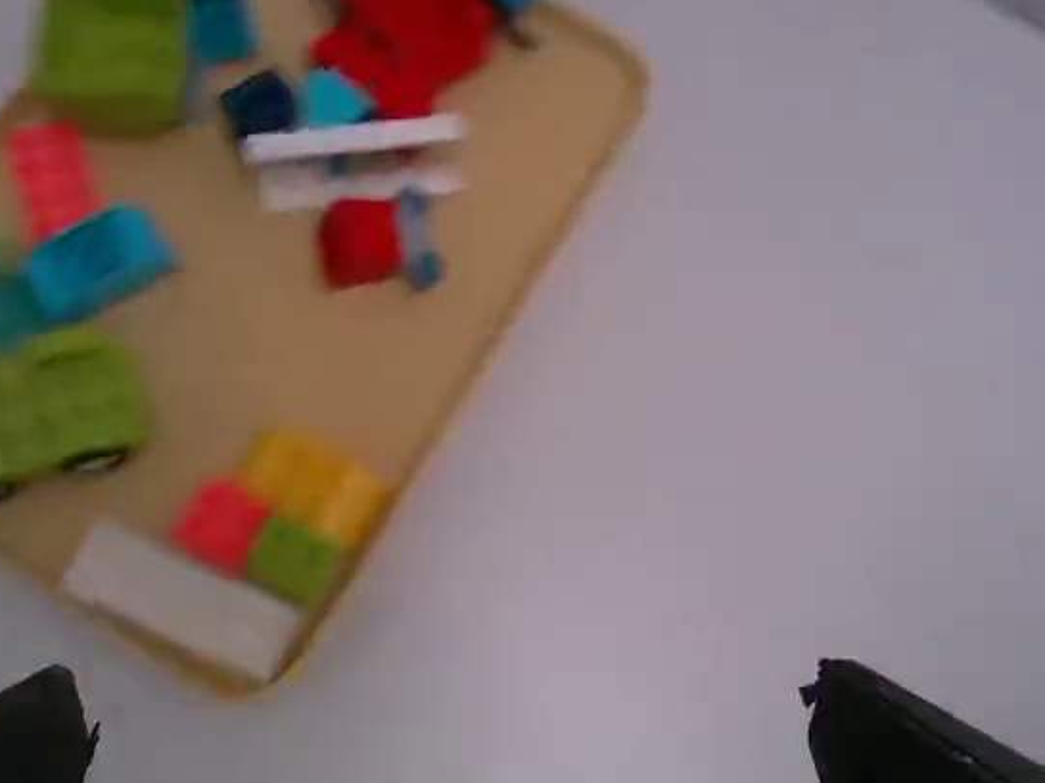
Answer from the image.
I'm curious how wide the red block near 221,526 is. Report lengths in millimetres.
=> 32 millimetres
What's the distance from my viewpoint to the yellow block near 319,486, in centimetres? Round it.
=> 33 centimetres
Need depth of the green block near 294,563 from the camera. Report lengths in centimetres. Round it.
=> 31 centimetres
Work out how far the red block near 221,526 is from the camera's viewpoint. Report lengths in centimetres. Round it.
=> 31 centimetres
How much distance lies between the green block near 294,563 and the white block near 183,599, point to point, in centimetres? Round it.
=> 5 centimetres
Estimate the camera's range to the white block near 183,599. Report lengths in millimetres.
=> 316 millimetres
